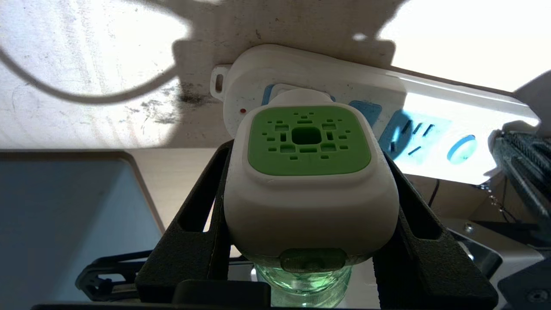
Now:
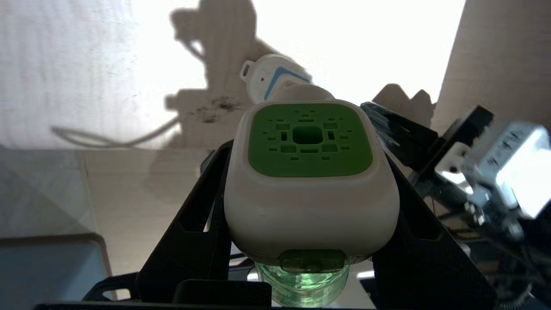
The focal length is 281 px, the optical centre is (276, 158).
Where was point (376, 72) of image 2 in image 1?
[494, 24]
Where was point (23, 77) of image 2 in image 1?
out of view
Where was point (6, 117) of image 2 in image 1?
out of view
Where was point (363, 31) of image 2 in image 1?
out of view
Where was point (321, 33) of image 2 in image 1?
out of view
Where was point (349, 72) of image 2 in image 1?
[432, 25]
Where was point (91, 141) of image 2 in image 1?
out of view
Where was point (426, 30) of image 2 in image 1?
out of view
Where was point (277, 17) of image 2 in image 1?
out of view
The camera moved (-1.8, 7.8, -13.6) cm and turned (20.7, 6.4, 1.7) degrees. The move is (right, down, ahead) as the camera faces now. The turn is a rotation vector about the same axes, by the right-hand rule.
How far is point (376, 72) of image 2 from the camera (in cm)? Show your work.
Match in image 1: (494, 24)
Lens distortion: small
Without the rotation = (494, 24) rotated by (-20.7, -6.4, -1.7) degrees = (429, 135)
Shift in y = 135 - 72 = 63 px
Pixels from centre = 135 - 158 = -23 px
Depth = (focal length × move down - pixels from centre × move ahead) / shift = (281 × 7.8 - (-23) × (-13.6)) / 63 = (2191.8 - 312.8) / 63 = 1879 / 63 = 29.8 cm
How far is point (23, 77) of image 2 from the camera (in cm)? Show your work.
Match in image 1: out of view, so can't triangulate
Estimated depth ≈ 24.6 cm
